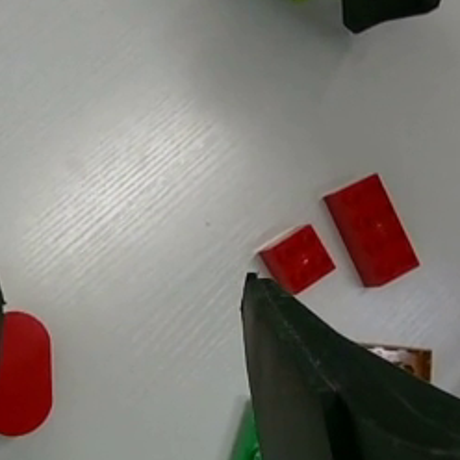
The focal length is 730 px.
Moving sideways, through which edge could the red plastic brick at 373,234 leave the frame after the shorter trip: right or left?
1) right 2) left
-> 1
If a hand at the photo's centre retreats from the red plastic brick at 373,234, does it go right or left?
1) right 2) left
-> 2
